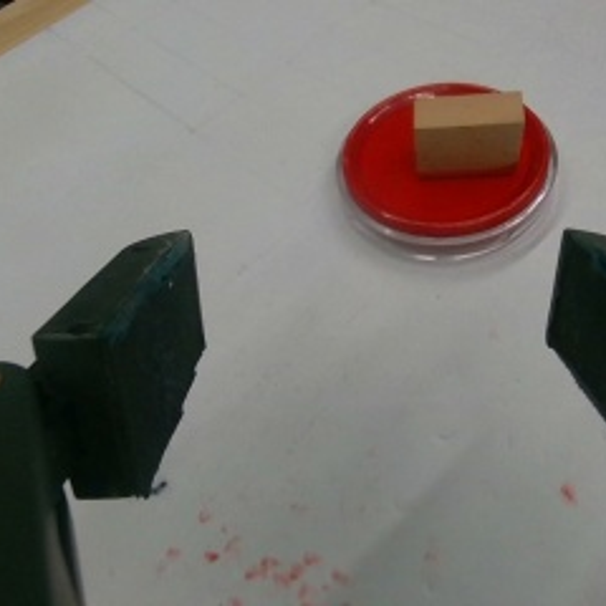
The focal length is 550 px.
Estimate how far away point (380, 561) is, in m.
0.148
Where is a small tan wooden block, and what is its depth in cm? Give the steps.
Pixel: (465, 130)
Edges: (416, 137), (524, 131)
Size in pixels = √((524 - 416)² + (137 - 131)²) = 108 px
True size ≈ 3.5 cm
Depth = focal length × true size / size in pixels = 550 × 3.5 / 108 = 17.8 cm
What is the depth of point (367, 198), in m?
0.195
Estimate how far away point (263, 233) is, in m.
0.215
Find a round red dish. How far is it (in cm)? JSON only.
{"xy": [377, 175], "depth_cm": 20.2}
